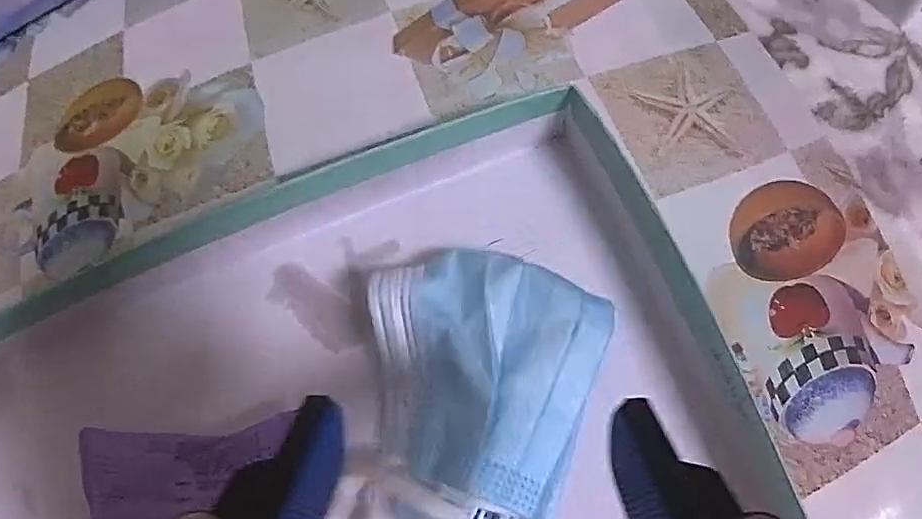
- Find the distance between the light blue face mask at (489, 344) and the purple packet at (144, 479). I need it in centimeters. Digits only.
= 12.6
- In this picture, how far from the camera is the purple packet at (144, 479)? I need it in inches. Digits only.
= 7.0
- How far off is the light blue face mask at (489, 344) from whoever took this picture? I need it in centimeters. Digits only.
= 18.2
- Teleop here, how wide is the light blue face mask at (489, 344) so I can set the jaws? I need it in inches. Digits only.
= 2.5
